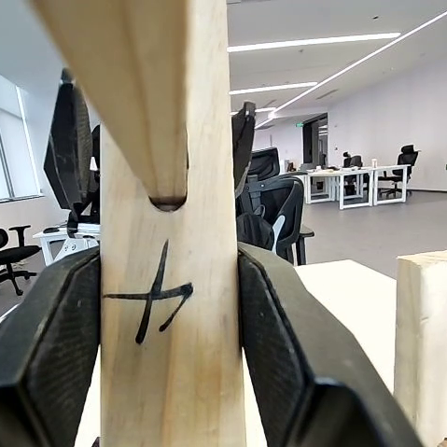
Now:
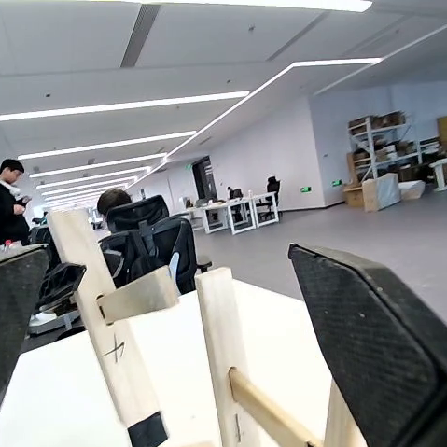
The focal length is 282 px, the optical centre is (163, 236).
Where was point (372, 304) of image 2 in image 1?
on the gripper
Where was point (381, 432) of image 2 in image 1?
on the gripper
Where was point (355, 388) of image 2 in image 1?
on the gripper
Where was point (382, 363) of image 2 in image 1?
on the gripper
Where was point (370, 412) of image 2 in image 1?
on the gripper
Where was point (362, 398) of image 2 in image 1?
on the gripper
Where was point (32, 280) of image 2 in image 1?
on the gripper
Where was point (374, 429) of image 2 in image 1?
on the gripper
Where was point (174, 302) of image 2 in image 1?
moved
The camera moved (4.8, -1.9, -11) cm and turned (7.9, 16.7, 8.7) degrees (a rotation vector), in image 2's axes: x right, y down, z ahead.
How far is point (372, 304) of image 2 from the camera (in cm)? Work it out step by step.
Match in image 1: it moves with the camera, so can't triangulate
Depth ≈ 6.1 cm
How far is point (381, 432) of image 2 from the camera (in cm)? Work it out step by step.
Match in image 1: it moves with the camera, so can't triangulate
Depth ≈ 6.1 cm
